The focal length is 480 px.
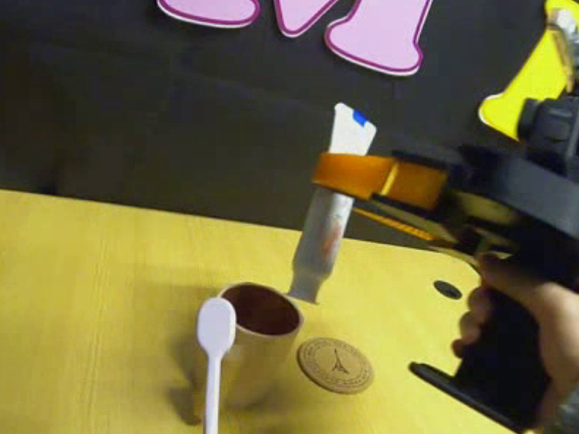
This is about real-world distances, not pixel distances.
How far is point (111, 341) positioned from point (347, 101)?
443 mm

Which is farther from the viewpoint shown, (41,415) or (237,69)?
(237,69)

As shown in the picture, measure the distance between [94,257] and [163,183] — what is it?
0.162 m

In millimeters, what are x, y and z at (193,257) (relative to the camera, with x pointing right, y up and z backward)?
(-121, -58, -580)

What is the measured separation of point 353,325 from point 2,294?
0.407 meters

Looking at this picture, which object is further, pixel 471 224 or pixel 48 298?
pixel 48 298

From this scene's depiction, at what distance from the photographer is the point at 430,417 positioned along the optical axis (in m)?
0.445

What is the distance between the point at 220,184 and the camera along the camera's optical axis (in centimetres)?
64.3

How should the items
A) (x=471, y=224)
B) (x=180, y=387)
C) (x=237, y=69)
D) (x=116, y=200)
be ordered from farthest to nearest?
(x=116, y=200) → (x=237, y=69) → (x=180, y=387) → (x=471, y=224)

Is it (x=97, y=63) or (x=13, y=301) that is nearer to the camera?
(x=13, y=301)

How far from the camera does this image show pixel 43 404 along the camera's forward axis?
30.4cm

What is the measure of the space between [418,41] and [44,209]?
1.842 ft

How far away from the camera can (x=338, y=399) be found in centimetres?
42.9

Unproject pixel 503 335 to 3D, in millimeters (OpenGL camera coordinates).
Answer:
(120, -69, -231)

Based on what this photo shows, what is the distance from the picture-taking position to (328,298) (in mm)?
598

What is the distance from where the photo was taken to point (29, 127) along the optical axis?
0.513 metres

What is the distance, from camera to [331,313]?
0.571 metres

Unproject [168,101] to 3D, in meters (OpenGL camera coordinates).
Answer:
(-0.142, 0.163, -0.545)

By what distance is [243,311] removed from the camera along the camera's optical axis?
0.397 m

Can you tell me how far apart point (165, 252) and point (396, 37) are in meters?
0.436

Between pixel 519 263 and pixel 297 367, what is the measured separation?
294 mm

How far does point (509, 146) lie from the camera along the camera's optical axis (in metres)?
0.721

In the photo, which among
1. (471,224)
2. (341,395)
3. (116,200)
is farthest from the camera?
(116,200)
